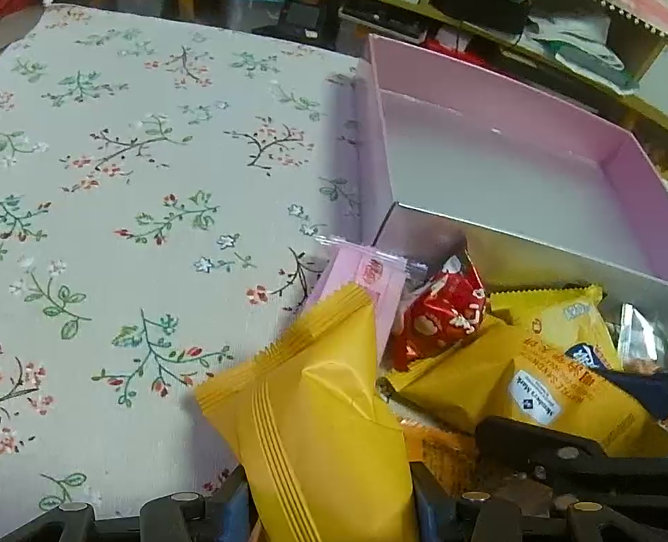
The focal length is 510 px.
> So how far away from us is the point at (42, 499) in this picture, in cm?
14.8
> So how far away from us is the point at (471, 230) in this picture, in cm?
23.1
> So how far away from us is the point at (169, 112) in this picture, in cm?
30.1
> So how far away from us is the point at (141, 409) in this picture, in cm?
18.2
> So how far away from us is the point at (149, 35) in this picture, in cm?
35.6
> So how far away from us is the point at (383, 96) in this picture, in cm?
37.6
